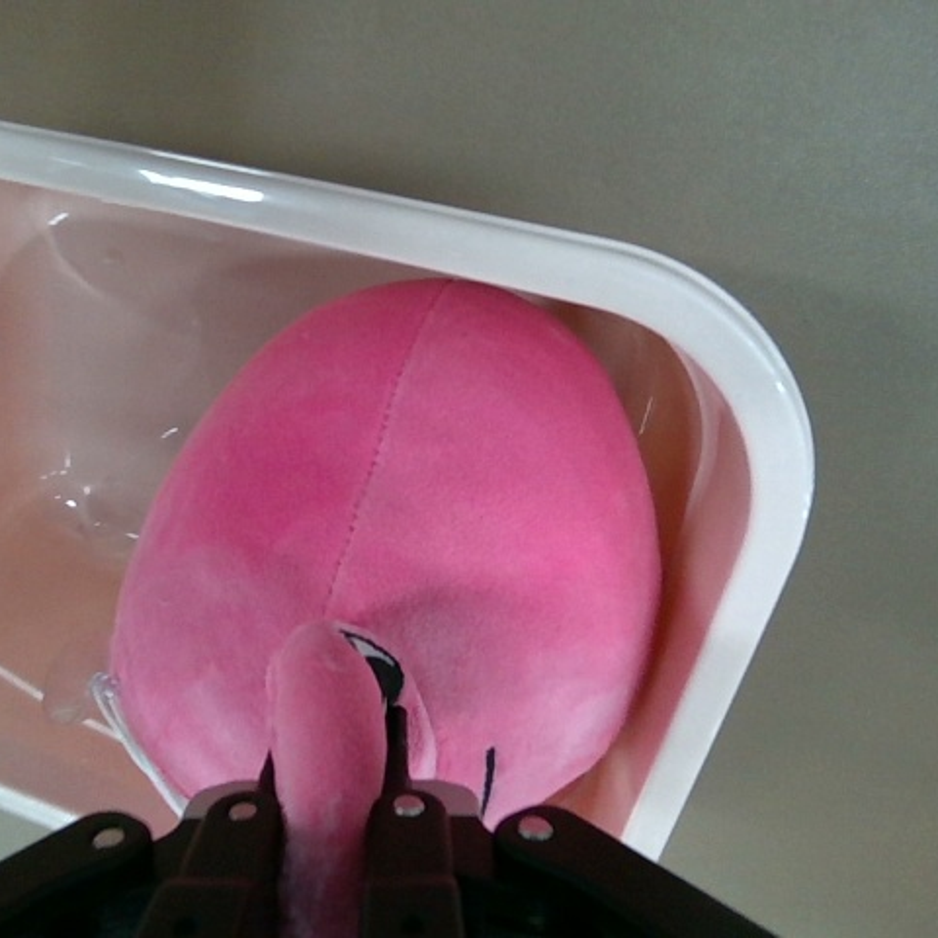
The breadth of the toy at (403, 516) is about six inches.
From the box at (8, 311) to the toy at (403, 516) it is ten inches.
